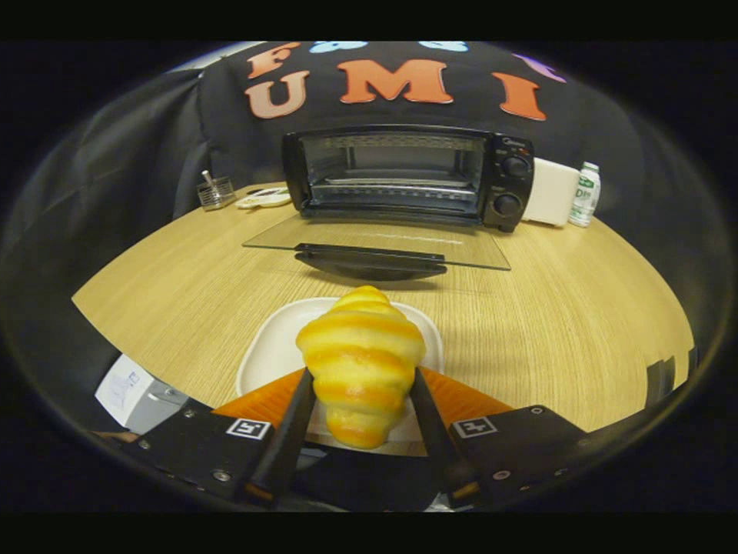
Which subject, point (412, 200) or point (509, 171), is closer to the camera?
point (509, 171)

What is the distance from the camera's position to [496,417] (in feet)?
0.233

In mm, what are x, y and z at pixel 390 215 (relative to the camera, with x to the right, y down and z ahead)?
(36, -115, 395)

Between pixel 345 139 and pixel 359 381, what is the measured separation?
1.317 feet

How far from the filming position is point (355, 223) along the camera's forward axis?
0.438 meters

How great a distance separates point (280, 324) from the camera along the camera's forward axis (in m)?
0.205

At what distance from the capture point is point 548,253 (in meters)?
0.315

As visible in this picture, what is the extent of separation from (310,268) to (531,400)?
282 millimetres

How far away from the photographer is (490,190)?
0.994 ft

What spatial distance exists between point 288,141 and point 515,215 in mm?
370

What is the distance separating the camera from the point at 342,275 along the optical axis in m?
0.270

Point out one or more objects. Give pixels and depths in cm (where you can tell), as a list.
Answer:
- table (556, 323)
- oven (403, 175)
- croissant (360, 362): 11.5 cm
- white plate (265, 354): 17.8 cm

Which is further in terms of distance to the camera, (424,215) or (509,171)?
(424,215)

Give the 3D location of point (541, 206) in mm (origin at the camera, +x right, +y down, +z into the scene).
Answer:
(322, -154, 373)

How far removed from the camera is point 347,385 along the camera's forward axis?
0.357ft

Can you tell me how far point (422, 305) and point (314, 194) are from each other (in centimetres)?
31.8

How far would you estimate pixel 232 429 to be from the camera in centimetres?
6.3
